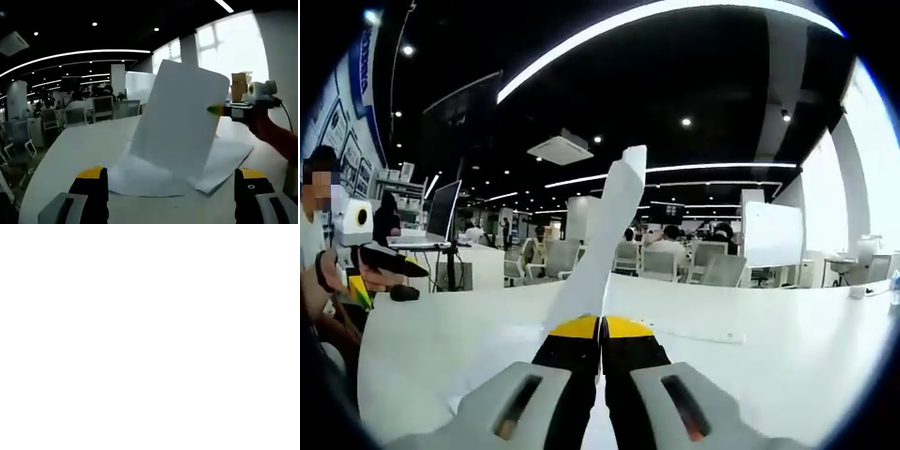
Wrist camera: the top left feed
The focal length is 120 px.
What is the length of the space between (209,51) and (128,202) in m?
3.193

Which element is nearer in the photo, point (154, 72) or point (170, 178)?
point (170, 178)

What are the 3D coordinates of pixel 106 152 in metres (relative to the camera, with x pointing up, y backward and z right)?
(-0.158, -0.454, -0.171)

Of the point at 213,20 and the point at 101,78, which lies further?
the point at 101,78

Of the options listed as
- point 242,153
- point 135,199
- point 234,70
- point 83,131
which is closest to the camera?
point 135,199

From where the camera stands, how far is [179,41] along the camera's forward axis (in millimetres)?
3259

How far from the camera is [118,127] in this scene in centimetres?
83.3

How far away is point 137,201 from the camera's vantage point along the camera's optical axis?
208 mm

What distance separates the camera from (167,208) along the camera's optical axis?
178mm

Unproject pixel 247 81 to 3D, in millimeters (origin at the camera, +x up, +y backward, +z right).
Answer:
(425, -1236, 1309)

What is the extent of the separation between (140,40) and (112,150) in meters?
4.300

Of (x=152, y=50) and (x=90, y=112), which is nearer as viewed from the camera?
(x=90, y=112)

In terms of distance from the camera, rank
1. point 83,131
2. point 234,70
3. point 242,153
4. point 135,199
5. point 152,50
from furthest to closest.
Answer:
point 152,50, point 234,70, point 83,131, point 242,153, point 135,199

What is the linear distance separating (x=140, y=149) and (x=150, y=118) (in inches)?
3.62

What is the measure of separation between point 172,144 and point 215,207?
19.3 centimetres

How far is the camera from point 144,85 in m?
2.361

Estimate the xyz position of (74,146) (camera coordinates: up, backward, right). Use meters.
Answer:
(-0.167, -0.528, -0.387)

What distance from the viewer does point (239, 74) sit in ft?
4.103

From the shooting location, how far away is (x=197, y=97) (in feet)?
1.010

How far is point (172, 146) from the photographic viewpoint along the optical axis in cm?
31.1

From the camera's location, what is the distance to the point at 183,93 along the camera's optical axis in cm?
32.4

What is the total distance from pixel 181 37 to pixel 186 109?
369.1cm

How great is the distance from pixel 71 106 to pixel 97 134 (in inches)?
68.54
